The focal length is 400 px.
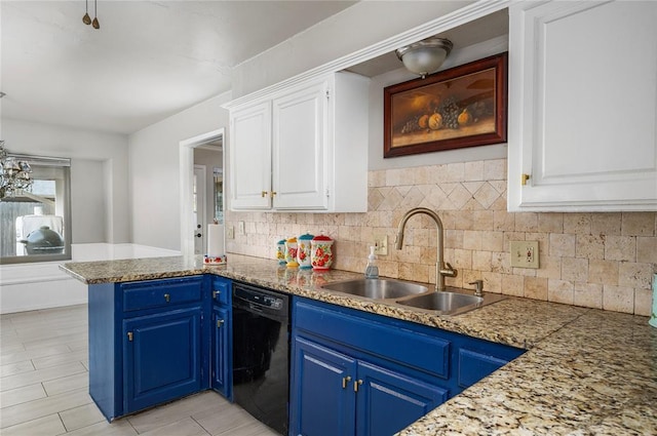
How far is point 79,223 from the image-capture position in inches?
229

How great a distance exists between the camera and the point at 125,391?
2355 mm

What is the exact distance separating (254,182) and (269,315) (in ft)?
3.56

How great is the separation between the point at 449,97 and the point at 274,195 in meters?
1.26

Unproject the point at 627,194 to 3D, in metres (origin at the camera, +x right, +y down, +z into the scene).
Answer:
(0.94, -0.07, 1.26)

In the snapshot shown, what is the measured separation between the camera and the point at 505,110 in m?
1.83

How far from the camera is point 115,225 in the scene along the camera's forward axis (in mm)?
5891

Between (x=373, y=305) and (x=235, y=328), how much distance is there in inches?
46.1

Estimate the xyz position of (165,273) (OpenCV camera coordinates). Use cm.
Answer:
(-100, 34, 246)

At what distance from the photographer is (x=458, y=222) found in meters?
2.00

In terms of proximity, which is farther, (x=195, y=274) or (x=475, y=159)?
(x=195, y=274)

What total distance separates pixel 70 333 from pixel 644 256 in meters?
4.84

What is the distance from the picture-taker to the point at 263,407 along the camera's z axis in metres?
2.26

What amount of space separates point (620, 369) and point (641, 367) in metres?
0.06

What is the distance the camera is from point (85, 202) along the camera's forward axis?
5871 mm

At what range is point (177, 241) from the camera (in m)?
4.80

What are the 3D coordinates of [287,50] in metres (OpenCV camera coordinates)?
(-0.30, -1.24, 2.97)

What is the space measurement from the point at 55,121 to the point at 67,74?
2.02m

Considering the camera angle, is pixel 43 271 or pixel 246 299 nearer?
pixel 246 299

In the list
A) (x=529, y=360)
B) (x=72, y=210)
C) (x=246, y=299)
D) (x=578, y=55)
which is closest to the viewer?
(x=529, y=360)

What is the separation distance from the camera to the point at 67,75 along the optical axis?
355cm

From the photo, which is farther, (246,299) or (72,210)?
(72,210)

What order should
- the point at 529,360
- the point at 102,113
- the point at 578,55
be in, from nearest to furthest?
the point at 529,360, the point at 578,55, the point at 102,113
